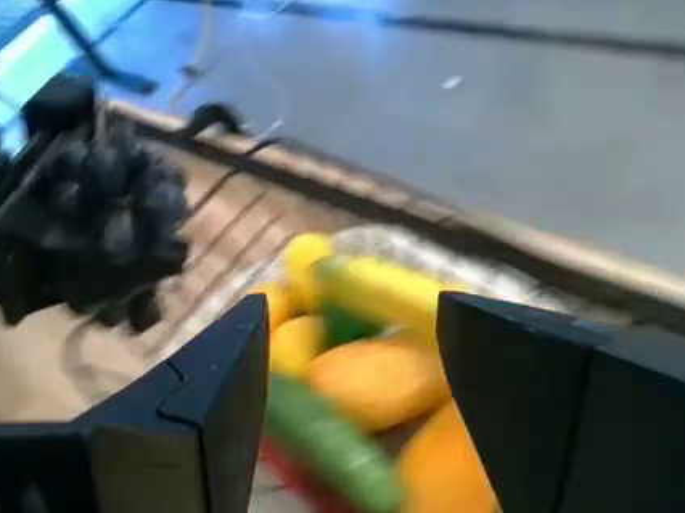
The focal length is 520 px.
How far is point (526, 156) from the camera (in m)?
1.580
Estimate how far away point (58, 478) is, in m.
0.035
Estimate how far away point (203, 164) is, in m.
0.623
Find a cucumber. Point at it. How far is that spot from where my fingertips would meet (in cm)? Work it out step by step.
Where the fingertips would meet: at (358, 314), depth ~ 10.9 cm
Cucumber: at (309, 431), depth ~ 30.8 cm
Forward = object depth - fingertip depth = 30.8 - 10.9 = 19.9 cm
Right of the fingertips ~ -1.0 cm
Down from the fingertips ~ 10.4 cm
Total distance = sqrt(forward**2 + right**2 + down**2) = sqrt(19.9**2 + (-1.0)**2 + 10.4**2) = 22.5 cm
